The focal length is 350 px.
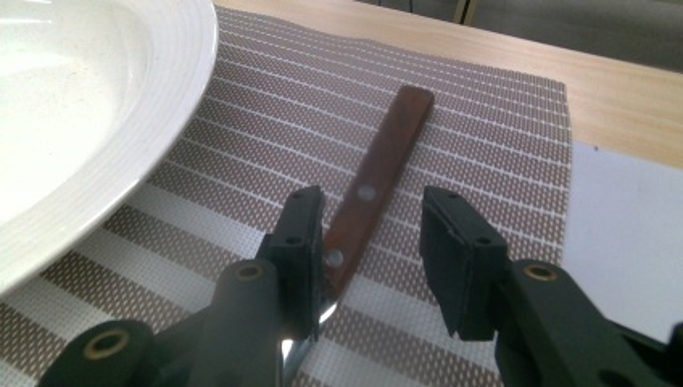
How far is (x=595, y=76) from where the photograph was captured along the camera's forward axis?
19.4 cm

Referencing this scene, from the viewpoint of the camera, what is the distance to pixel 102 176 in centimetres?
9.9

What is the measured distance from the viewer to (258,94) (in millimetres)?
162

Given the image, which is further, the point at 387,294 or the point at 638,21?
the point at 638,21

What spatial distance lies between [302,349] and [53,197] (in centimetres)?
8.3

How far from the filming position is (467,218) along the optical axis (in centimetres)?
8.0

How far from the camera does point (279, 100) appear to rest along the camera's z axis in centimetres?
16.0

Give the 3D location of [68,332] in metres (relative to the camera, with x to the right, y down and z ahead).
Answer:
(-0.082, 0.042, 0.105)

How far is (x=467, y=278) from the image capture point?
0.07 meters

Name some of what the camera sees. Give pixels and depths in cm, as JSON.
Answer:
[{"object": "fork", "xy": [374, 181], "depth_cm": 12.4}, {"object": "striped mat", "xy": [485, 145], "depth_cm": 14.5}]

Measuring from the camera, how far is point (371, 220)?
11.7 cm

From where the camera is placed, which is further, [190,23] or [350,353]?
[190,23]

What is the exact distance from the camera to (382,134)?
136 millimetres

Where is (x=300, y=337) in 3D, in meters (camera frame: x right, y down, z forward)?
(-0.009, 0.031, 0.076)

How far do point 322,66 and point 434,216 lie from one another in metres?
0.12

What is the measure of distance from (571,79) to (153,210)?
0.709ft

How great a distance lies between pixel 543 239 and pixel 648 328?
3.7 centimetres
